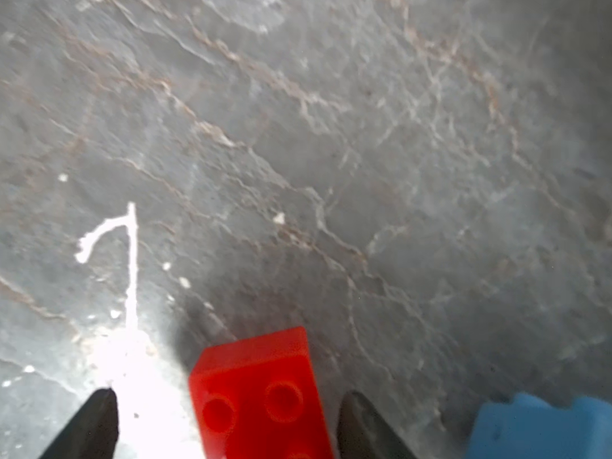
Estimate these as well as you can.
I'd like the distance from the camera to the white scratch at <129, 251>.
Depth: 0.112 m.
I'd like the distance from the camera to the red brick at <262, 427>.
Depth: 0.096 m.
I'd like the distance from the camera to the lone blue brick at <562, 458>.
Depth: 0.095 m.
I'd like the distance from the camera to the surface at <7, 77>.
Depth: 0.105 m.
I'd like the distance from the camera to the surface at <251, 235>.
Depth: 0.113 m.
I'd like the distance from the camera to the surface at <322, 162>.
Depth: 0.112 m.
